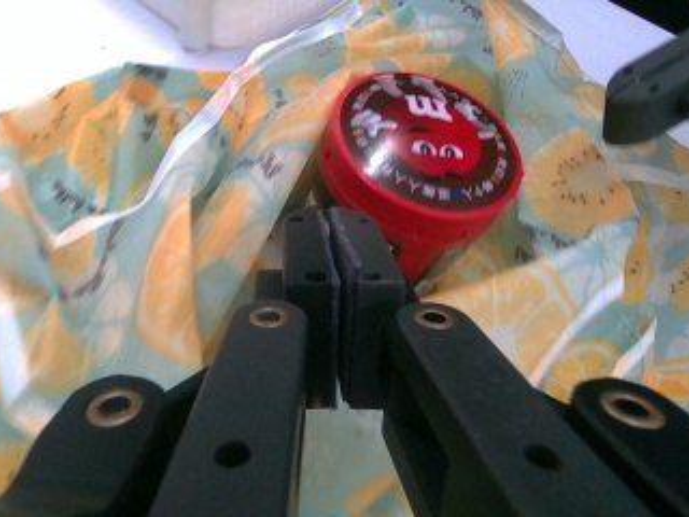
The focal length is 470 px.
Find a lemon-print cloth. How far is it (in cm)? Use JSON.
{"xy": [149, 169], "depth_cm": 16.3}
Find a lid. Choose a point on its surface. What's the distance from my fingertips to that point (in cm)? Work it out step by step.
Where the fingertips would meet: pixel (313, 238), depth: about 10.8 cm
Lid: pixel (420, 149), depth: about 14.2 cm
Ahead = object depth - fingertip depth = 14.2 - 10.8 = 3.4 cm
Right of the fingertips: about 3.4 cm
Down from the fingertips: about -2.9 cm
Distance = sqrt(ahead^2 + right^2 + down^2) = sqrt(3.4^2 + 3.4^2 + (-2.9)^2) = 5.6 cm
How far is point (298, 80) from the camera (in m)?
0.210
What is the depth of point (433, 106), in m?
0.154
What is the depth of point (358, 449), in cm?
11.6
